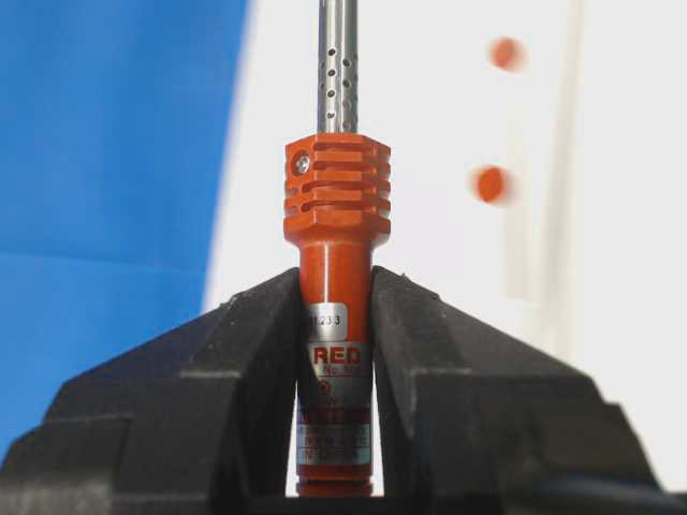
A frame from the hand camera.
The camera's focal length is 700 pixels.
Operator: Give a pixel on the iron, and its distance along the optical axis in mm. (Use not visible if it's out of view.)
Robot: x=335, y=311, 145 mm
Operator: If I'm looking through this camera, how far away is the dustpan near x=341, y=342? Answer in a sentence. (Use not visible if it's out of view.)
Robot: not visible
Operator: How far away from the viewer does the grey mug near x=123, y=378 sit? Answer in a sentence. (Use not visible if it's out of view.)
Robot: not visible
